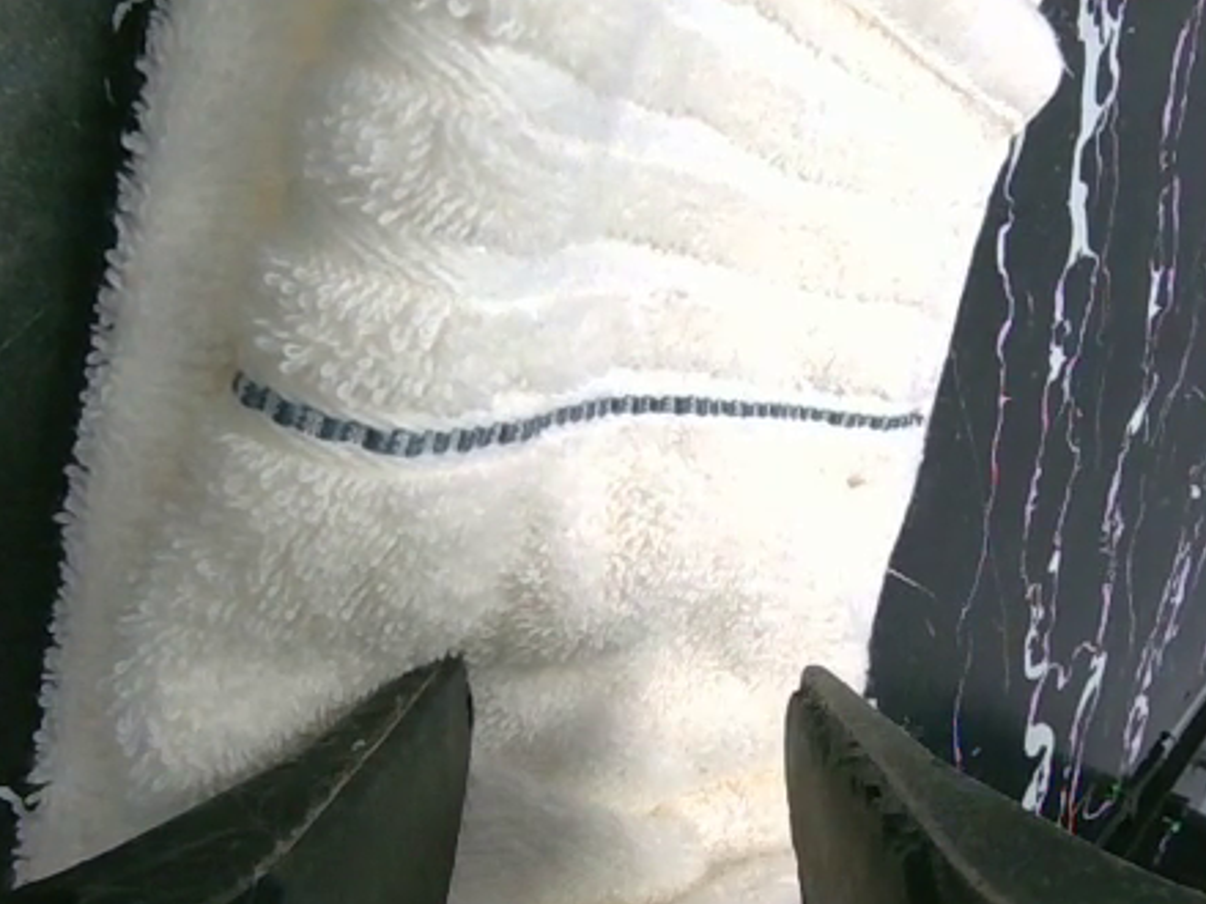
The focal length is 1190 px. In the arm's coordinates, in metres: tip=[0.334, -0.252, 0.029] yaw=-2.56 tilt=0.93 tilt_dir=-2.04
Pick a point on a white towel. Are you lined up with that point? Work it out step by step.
White towel: at (579, 119)
Going straight down, the gripper lands at: (562, 664)
Offset right in the picture ≈ 0.000 m
Offset up in the picture ≈ 0.067 m
Picture right, in the arm's axes = (cos(yaw), sin(yaw)) = (cos(-2.56), sin(-2.56)) = (-0.836, -0.549)
Picture up, in the arm's axes = (-sin(yaw), cos(yaw)) = (0.549, -0.836)
Move = offset right · picture right + offset up · picture up = 0.000 · (-0.836, -0.549) + 0.067 · (0.549, -0.836) = (0.037, -0.056) m
New position = tip + move = (0.334, -0.252) + (0.037, -0.056) = (0.371, -0.308) m
Length of the move = √(0.037² + (-0.056)²) = 0.067 m
Lined up (within 0.02 m)? 0.067 ≥ 0.02, so no
